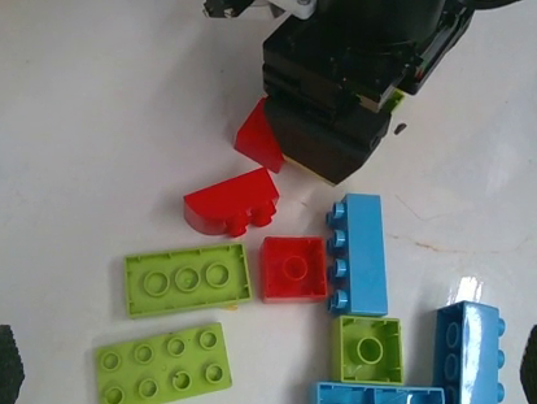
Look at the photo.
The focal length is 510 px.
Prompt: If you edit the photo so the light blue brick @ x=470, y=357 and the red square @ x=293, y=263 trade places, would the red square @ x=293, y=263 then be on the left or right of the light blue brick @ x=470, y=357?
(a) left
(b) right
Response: b

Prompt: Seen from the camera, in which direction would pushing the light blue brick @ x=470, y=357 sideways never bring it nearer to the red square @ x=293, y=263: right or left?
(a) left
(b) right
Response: b

